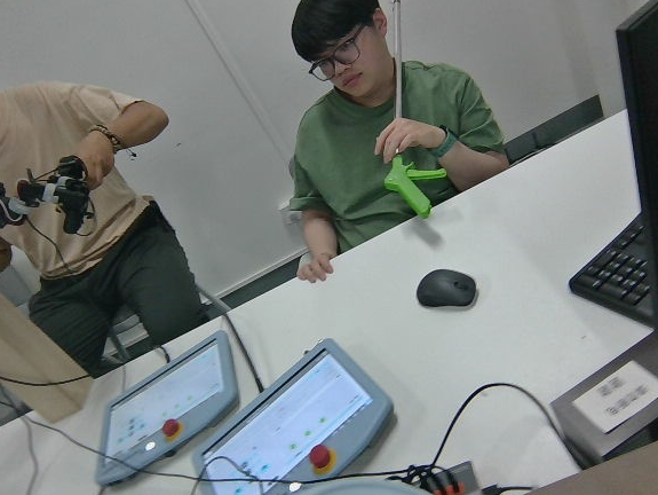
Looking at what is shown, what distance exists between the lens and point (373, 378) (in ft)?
2.748

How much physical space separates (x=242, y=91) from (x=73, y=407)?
4.569 feet

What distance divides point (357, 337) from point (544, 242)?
35.1 centimetres

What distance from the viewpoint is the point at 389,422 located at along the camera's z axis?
760mm

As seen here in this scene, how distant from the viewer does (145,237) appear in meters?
1.514

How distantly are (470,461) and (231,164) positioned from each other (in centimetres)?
183.9

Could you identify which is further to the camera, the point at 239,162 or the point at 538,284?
the point at 239,162

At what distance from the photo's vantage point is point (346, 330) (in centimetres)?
95.6

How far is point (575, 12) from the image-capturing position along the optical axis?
2.094m

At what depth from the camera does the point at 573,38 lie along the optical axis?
2.143 metres

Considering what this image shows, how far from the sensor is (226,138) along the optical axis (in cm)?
222.0

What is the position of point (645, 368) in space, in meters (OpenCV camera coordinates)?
(0.335, 0.128, 0.566)

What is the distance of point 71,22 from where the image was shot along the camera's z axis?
1.938 metres

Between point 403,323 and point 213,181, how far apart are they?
160.1 cm

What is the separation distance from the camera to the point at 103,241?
1476 mm

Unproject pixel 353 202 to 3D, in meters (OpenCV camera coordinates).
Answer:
(0.058, -0.110, 1.281)

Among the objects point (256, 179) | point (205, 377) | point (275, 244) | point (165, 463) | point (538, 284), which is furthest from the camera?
point (275, 244)

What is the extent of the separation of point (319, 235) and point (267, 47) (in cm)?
107.7

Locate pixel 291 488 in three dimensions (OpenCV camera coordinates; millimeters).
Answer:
(-51, 323, 711)

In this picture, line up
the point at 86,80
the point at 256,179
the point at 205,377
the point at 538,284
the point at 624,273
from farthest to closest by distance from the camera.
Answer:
the point at 256,179, the point at 86,80, the point at 205,377, the point at 538,284, the point at 624,273

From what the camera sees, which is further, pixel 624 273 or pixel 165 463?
pixel 165 463

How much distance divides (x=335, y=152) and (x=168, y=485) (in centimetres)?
79.1
